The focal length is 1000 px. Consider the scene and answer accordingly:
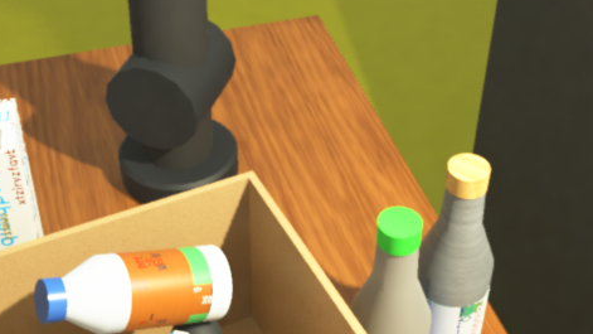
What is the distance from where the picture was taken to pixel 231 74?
1.01 meters

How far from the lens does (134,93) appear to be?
937 mm

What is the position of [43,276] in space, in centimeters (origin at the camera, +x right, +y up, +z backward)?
(-19.2, -8.3, -76.3)

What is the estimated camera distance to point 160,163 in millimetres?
1007

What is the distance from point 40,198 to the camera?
1027 mm

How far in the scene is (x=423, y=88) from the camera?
2.28 meters

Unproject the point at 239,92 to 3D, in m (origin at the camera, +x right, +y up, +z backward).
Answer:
(-0.066, 0.087, -1.167)

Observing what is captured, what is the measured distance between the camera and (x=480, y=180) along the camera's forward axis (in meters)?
0.71

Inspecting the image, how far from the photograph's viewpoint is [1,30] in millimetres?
2442

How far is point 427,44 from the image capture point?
7.930 ft

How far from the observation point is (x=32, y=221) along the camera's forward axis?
2.797 feet
